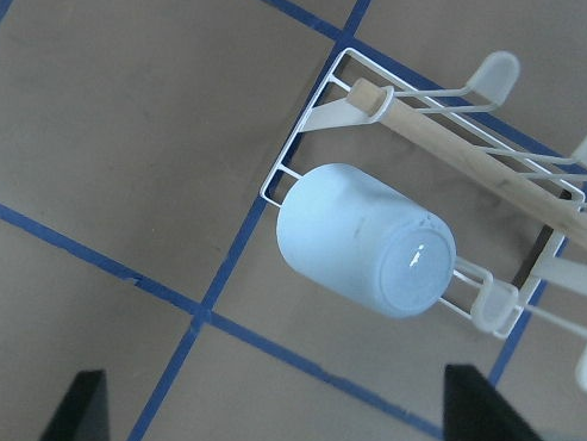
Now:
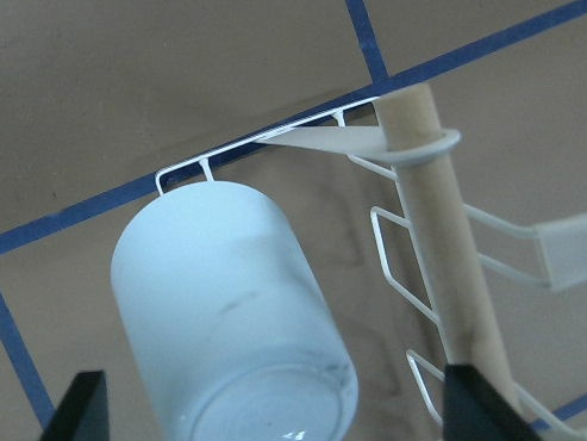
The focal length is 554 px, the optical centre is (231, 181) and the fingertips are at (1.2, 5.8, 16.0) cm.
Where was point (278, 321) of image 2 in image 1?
[383, 221]
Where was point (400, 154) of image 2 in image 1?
[375, 115]
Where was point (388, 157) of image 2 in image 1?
[372, 119]
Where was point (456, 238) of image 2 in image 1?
[428, 132]
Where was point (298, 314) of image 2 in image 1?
[390, 211]
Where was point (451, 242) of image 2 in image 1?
[427, 135]
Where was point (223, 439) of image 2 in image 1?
[399, 288]
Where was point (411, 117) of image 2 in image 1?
[365, 99]
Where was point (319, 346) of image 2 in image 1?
[409, 217]
